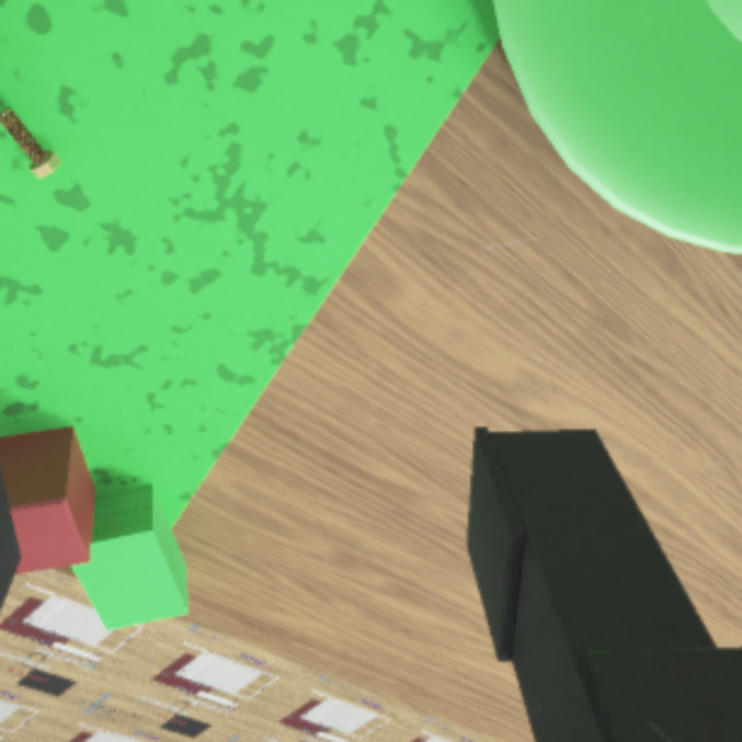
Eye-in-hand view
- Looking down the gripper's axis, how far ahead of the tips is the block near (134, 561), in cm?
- 14.0 centimetres more.
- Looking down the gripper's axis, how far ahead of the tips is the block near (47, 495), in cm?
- 11.9 centimetres more.
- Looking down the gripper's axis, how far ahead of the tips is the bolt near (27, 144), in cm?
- 12.5 centimetres more.
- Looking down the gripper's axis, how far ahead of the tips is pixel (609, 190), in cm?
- 13.5 centimetres more.
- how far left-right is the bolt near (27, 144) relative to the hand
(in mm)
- Estimate: 63 millimetres left.
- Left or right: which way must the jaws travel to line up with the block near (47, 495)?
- The answer is left.
